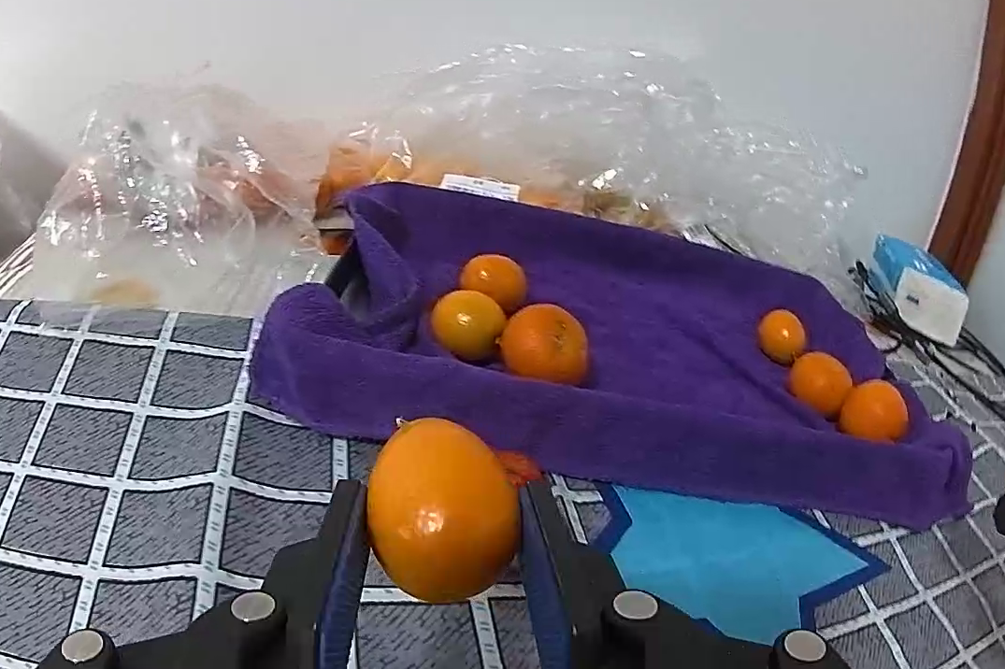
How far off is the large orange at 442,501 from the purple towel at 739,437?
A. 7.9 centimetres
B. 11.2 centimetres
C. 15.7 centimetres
C. 15.7 centimetres

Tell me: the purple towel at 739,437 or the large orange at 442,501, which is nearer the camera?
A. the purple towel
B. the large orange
B. the large orange

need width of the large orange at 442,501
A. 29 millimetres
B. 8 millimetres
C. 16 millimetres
A. 29 millimetres

